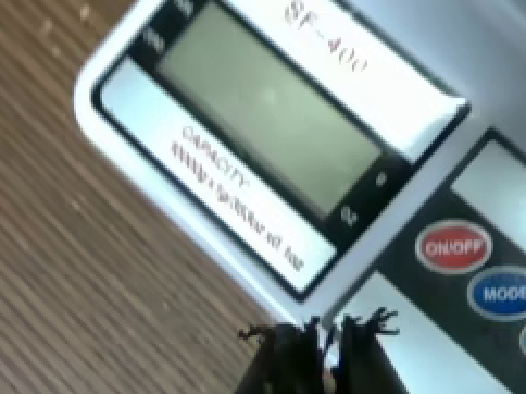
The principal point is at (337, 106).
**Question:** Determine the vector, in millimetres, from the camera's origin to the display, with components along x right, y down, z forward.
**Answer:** (-9, 7, 154)

